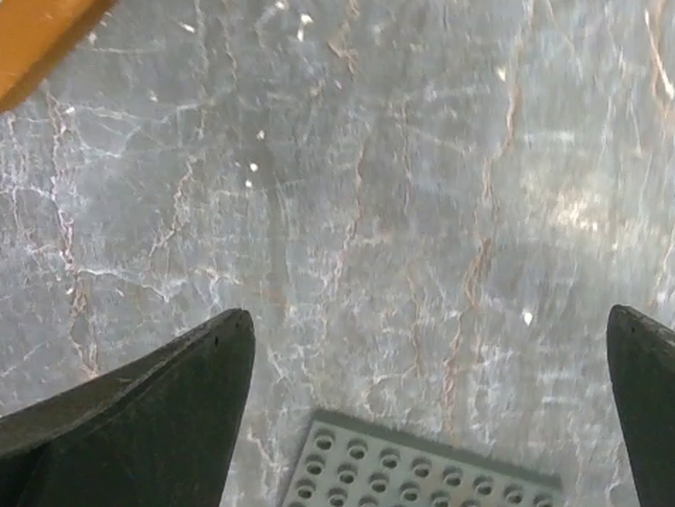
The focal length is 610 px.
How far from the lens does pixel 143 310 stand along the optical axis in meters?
0.286

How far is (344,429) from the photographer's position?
0.289 metres

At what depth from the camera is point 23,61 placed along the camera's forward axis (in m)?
0.233

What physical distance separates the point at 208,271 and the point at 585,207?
161mm

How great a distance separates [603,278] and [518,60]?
0.327 feet

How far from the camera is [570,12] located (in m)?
0.211

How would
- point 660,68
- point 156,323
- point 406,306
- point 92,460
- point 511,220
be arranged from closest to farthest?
point 92,460 < point 660,68 < point 511,220 < point 406,306 < point 156,323

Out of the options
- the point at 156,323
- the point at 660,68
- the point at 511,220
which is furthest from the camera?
the point at 156,323

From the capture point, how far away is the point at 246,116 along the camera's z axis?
245 mm

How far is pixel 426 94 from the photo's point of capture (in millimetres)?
231

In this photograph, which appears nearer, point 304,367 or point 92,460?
point 92,460

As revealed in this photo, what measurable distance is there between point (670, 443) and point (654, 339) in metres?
0.020

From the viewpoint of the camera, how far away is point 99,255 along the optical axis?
0.912 feet

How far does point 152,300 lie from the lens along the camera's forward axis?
0.284 m

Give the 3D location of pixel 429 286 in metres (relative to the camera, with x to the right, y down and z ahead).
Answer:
(0.040, 0.014, 0.262)

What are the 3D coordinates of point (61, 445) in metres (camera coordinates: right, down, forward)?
(-0.033, 0.023, 0.081)

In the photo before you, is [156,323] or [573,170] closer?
[573,170]

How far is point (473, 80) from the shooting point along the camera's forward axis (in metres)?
0.226

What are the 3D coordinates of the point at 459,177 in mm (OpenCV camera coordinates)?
(49, -30, 242)

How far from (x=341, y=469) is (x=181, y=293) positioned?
11.0cm

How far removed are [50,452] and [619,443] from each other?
0.902ft

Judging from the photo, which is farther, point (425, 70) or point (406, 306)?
point (406, 306)

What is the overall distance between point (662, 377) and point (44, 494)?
97 millimetres
